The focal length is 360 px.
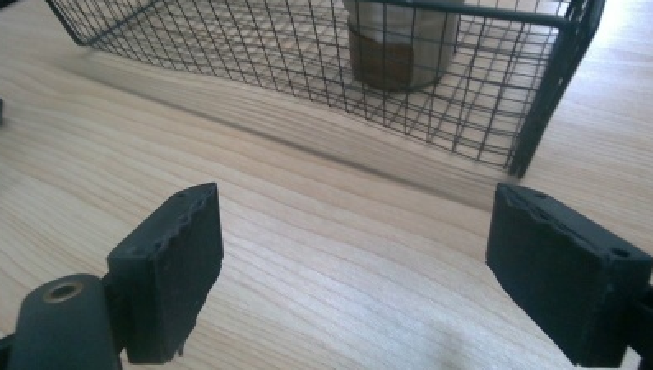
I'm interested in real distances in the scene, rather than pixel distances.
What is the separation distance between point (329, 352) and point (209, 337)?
0.05m

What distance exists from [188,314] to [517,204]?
0.255ft

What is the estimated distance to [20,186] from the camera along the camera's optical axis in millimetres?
219

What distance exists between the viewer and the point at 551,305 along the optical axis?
75 millimetres

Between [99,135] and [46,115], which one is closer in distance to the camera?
[99,135]

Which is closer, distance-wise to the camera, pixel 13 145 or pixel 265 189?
pixel 265 189

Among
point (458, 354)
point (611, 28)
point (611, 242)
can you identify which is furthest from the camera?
point (611, 28)

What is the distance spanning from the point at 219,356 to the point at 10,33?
447mm

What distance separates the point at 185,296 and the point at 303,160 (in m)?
0.13

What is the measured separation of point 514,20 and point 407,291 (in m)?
0.11

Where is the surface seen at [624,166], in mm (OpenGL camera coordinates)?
(143, 9, -171)

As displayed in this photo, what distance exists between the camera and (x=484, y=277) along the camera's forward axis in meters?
0.15

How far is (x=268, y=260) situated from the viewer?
165 millimetres

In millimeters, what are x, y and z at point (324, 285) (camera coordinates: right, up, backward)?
(-1, -43, -154)

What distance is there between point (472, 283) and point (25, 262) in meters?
0.22

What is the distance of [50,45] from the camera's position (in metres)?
0.35

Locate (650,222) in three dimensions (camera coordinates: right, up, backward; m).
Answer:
(0.138, -0.016, -0.152)

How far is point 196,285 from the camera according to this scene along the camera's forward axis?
7.9cm

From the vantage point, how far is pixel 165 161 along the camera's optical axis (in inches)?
8.51

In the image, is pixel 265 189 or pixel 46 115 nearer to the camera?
pixel 265 189

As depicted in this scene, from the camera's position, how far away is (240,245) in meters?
0.17

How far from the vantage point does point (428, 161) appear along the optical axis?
0.19 metres

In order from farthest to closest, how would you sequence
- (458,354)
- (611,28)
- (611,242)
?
(611,28) > (458,354) > (611,242)
